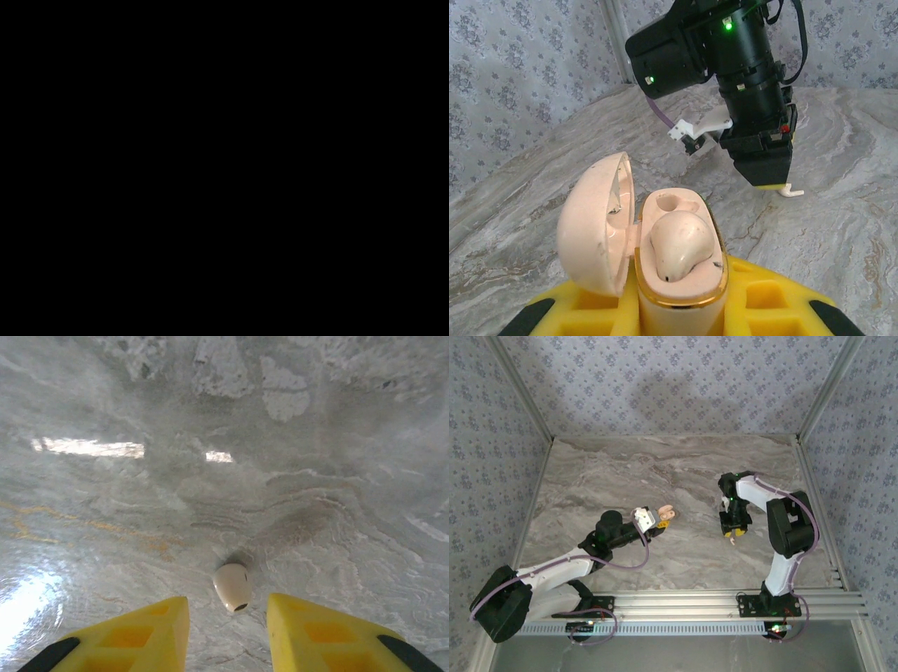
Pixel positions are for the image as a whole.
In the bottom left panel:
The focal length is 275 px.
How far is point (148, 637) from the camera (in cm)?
6.9
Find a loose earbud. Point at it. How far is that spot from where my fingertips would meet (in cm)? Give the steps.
Where the fingertips would meet: pixel (228, 607), depth ≈ 9.3 cm
Loose earbud: pixel (232, 586), depth ≈ 10.5 cm
Ahead = object depth − fingertip depth = 10.5 − 9.3 = 1.2 cm
Right of the fingertips ≈ 0.1 cm
Down from the fingertips ≈ -0.4 cm
Distance = √(ahead² + right² + down²) = √(1.2² + 0.1² + (-0.4)²) = 1.3 cm
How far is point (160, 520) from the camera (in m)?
0.097
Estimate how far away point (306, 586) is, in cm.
12.3
